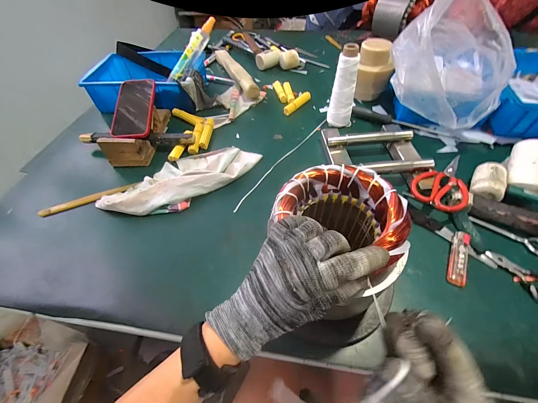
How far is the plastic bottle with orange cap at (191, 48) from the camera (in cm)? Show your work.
Endpoints: (211, 16), (176, 80)
Real size ≈ 20.9 cm
Apparent size = sqrt((211 - 176)^2 + (80 - 16)^2) = 73 px
Focal length ≈ 250 px
Distance from the camera = focal length * real size / apparent size = 250 * 20.9 / 73 = 71.6 cm
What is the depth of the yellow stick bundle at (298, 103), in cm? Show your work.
Endpoints: (283, 114), (310, 93)
Real size ≈ 9.1 cm
Apparent size = sqrt((310 - 283)^2 + (114 - 93)^2) = 34 px
Distance from the camera = focal length * real size / apparent size = 250 * 9.1 / 34 = 66.9 cm
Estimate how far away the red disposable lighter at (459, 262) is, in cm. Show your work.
Endpoints: (461, 231), (455, 286)
Real size ≈ 8.4 cm
Apparent size = sqrt((461 - 455)^2 + (286 - 231)^2) = 55 px
Distance from the camera = focal length * real size / apparent size = 250 * 8.4 / 55 = 38.2 cm
